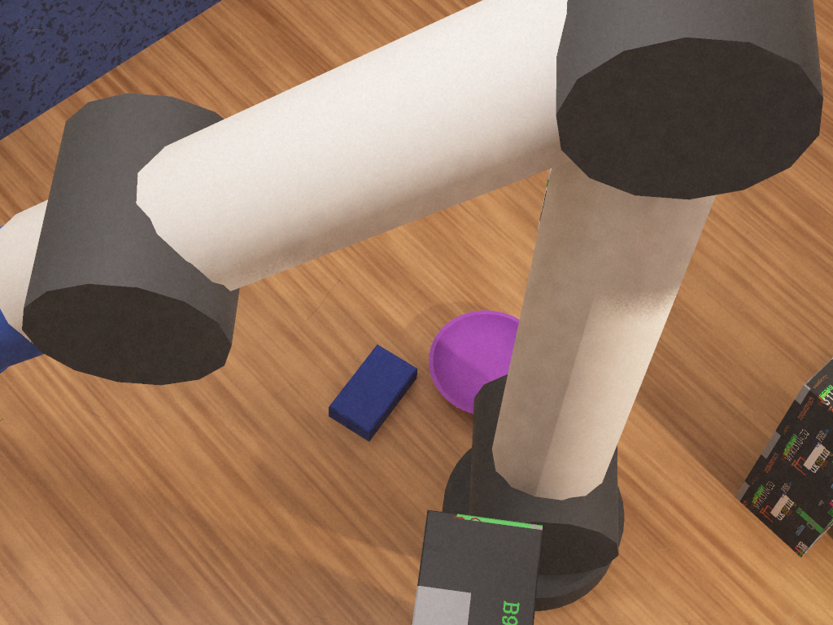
viewer distance to point column 801, row 465: 0.888 m
viewer distance to the block near column 372, row 392: 0.991 m
viewer distance to point column 469, row 447: 0.993 m
viewer distance to point column 771, row 356: 1.038 m
viewer distance to point column 606, row 509: 0.845 m
viewer distance to point column 139, row 350: 0.632 m
